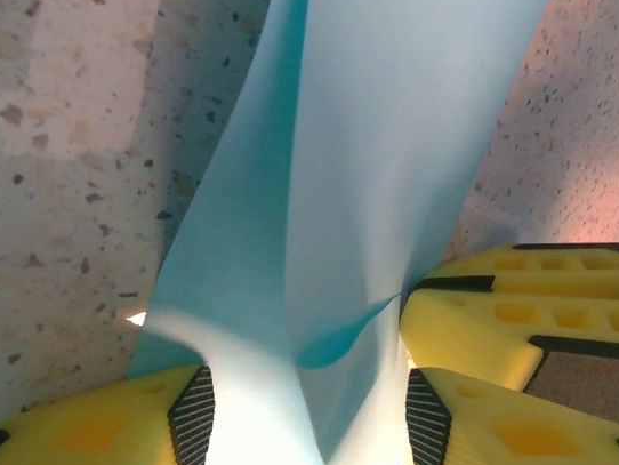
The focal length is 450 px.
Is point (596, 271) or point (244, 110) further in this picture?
point (596, 271)

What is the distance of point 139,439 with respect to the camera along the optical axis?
61mm

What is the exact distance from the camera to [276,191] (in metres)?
0.086

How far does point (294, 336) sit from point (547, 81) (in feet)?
0.378

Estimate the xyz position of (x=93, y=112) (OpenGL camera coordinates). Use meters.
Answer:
(-0.031, 0.017, -0.063)

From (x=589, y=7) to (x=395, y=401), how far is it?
0.144 m

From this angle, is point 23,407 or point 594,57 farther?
point 594,57

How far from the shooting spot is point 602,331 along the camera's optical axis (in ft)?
0.315

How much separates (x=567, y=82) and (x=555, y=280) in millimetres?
74

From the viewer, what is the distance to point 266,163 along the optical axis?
83mm

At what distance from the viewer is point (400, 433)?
161 mm

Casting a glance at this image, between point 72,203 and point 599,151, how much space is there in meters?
0.207

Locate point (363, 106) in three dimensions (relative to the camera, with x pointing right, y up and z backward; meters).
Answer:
(0.011, 0.026, -0.092)

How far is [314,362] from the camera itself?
111mm

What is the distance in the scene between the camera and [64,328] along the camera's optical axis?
0.071 m

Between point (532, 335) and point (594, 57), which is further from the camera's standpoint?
point (594, 57)

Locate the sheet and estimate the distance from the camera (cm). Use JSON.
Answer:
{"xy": [395, 122], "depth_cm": 10.0}

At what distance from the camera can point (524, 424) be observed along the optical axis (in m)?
0.068
